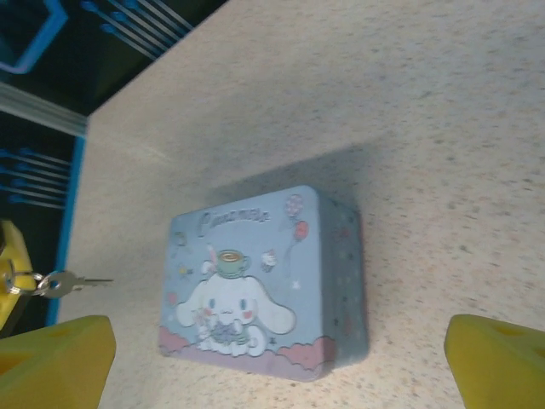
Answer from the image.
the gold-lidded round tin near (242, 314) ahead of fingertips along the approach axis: Not in the image.
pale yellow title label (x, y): No pale yellow title label in this image.
